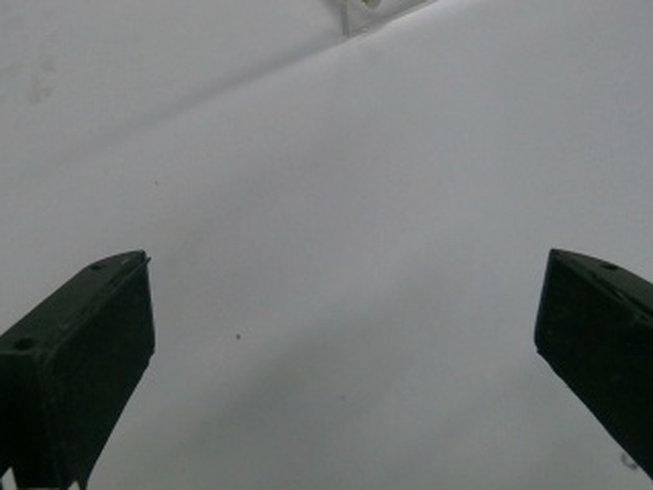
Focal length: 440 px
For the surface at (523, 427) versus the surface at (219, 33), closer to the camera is the surface at (523, 427).
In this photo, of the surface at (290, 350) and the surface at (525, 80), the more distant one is the surface at (525, 80).
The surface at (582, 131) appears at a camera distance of 18.1 cm.
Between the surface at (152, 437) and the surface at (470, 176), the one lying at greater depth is the surface at (470, 176).
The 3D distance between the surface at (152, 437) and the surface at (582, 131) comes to 19.2 cm.
